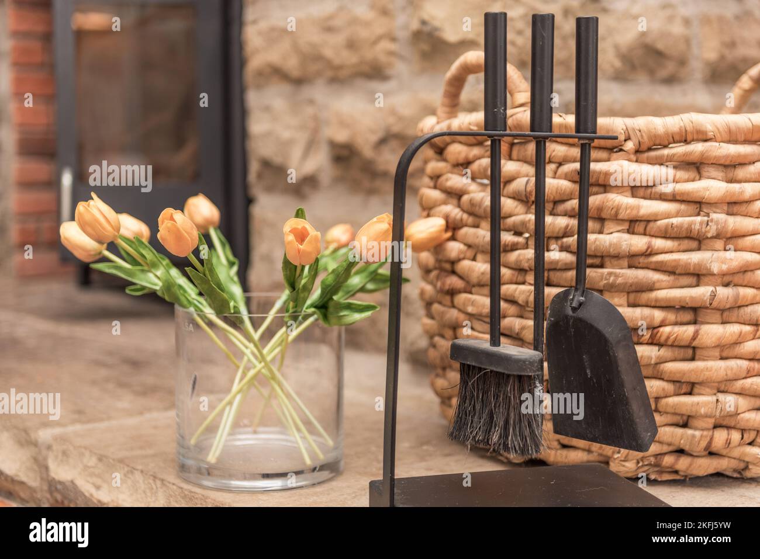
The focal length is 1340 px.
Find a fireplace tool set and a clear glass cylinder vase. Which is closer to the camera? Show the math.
Fireplace tool set: at (570, 323), depth ~ 130.5 cm
Clear glass cylinder vase: at (258, 399), depth ~ 151.8 cm
Depths: 130.5 < 151.8
Closer to the camera: fireplace tool set
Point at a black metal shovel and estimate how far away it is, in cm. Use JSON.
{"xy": [592, 320], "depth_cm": 128.8}
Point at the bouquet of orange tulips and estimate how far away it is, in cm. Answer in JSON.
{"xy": [227, 296], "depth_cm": 147.3}
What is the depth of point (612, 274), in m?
1.394
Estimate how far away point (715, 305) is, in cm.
137.9
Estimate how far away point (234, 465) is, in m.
1.471
